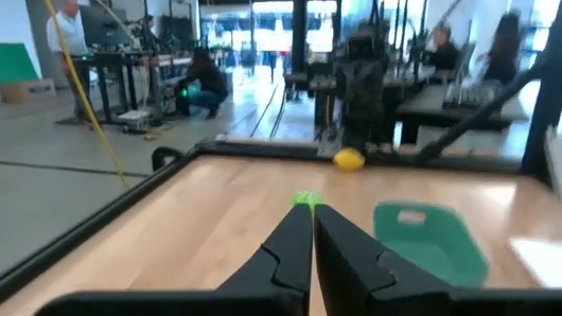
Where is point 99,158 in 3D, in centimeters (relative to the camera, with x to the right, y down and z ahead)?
(-170.2, 0.5, 320.6)

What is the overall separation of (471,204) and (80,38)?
178.78 inches

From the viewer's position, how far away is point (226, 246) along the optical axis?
0.442 m

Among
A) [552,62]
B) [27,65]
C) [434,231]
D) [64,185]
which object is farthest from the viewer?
[27,65]

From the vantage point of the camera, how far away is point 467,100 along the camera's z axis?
3.281 ft

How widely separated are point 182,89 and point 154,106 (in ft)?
1.381

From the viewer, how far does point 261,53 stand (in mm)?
4771

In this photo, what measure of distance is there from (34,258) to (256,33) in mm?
4680

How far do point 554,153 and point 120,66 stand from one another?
4.477m

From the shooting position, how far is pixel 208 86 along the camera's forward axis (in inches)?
171.64

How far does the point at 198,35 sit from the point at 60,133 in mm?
2239

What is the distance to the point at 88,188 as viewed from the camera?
257.8cm

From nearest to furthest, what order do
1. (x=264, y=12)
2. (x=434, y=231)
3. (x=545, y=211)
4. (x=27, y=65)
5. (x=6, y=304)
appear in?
(x=6, y=304)
(x=434, y=231)
(x=545, y=211)
(x=264, y=12)
(x=27, y=65)

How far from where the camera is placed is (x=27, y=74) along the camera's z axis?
543.2 cm

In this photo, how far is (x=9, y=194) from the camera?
8.038 feet

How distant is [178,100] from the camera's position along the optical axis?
4.504 meters

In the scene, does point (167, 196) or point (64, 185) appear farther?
point (64, 185)

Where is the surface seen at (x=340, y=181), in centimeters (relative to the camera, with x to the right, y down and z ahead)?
(11.4, 4.5, 65.2)

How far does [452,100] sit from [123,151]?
317.5cm

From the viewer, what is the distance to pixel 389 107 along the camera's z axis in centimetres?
106.9

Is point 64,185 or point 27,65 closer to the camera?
point 64,185

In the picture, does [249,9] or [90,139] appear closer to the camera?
[90,139]

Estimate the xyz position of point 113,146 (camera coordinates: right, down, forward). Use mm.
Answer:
(-1719, -114, 3529)
